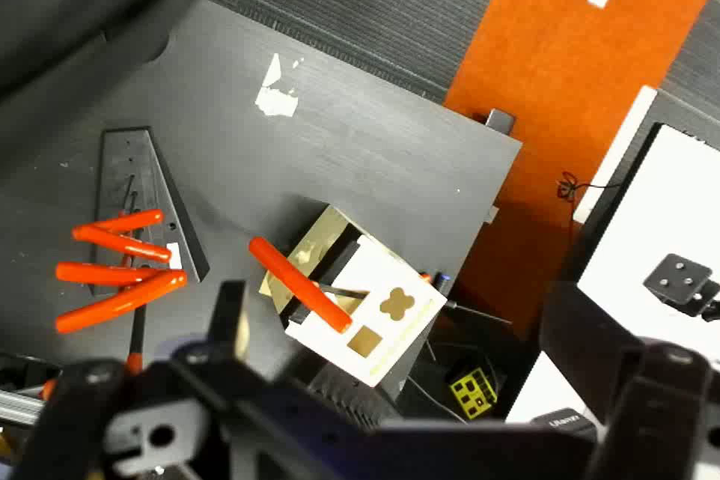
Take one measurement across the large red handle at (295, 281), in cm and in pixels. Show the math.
Actual size ~ 12.6 cm
Endpoints: (250, 240), (347, 328)
Size in the image = sqrt((347 - 250)**2 + (328 - 240)**2) = 131 px
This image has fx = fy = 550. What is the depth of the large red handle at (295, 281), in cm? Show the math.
Depth = focal length * actual size / size in the image = 550 * 12.6 / 131 = 52.9 cm
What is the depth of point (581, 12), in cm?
156.4
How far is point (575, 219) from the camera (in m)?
1.782
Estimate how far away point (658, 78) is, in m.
1.671
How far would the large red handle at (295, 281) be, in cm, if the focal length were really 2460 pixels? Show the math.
Depth = focal length * actual size / size in the image = 2460 * 12.6 / 131 = 236.6 cm
